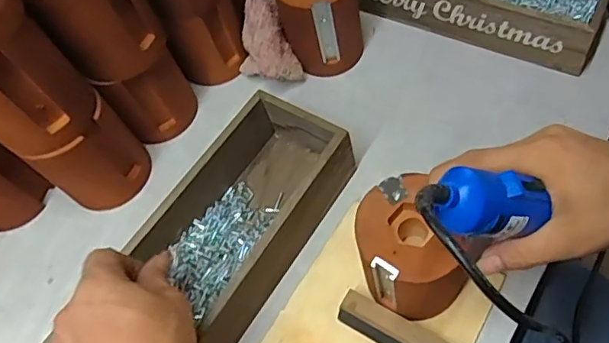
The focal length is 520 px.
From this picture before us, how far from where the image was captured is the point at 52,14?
406mm

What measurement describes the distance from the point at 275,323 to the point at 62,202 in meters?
0.250

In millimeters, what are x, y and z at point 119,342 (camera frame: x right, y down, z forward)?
(-100, 94, 308)

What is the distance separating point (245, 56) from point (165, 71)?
9.4 centimetres

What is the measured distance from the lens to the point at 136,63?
46.1 cm

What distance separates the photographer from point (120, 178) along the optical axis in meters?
0.500

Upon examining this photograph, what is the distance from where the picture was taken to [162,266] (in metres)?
0.397

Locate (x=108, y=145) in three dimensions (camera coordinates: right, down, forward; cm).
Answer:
(-16.8, -2.4, 47.9)

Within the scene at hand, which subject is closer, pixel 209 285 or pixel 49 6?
pixel 49 6

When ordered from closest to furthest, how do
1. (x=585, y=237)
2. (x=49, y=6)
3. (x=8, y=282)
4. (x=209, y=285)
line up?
(x=585, y=237), (x=49, y=6), (x=209, y=285), (x=8, y=282)

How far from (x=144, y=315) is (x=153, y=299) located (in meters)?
0.015

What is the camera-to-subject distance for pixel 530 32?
0.484 meters

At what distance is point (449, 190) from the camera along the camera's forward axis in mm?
278

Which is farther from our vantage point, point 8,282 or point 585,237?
point 8,282

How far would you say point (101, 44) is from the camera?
17.14 inches

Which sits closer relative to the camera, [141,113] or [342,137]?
[342,137]

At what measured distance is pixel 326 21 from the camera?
1.626 ft

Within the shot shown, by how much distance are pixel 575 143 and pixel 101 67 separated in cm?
37.2

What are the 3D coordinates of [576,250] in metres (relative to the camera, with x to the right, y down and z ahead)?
(0.163, 0.047, 0.298)

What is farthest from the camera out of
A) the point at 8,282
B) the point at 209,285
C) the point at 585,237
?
the point at 8,282

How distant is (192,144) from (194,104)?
1.81 inches

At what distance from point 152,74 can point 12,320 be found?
0.243 m

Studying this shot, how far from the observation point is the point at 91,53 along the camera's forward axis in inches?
17.34
